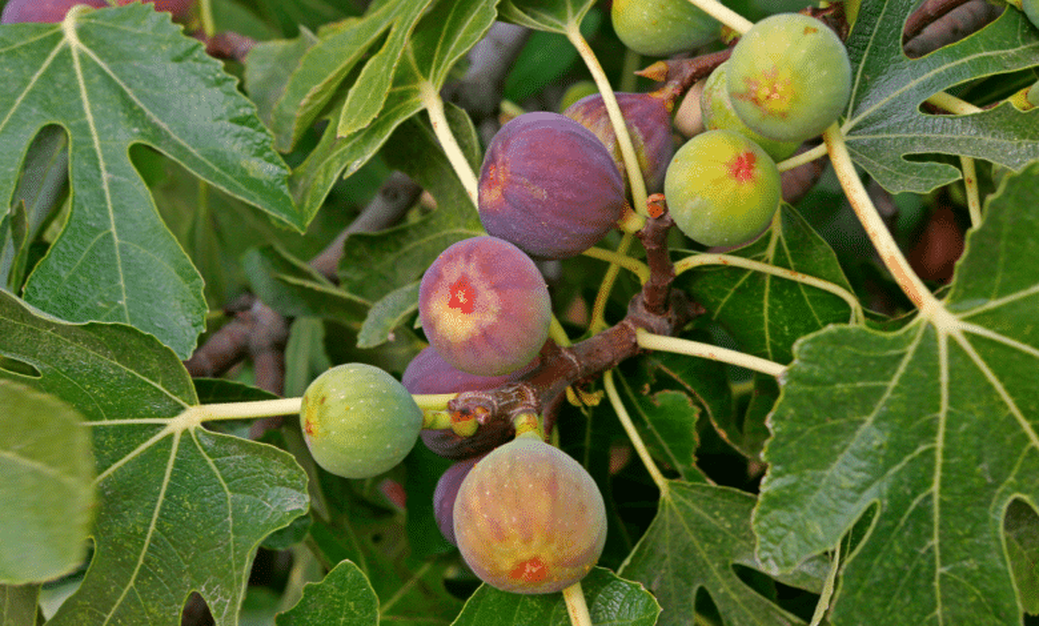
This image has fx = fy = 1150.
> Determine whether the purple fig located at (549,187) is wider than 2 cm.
Yes
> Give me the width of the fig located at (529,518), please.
4.3 cm
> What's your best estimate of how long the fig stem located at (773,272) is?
6.5 cm
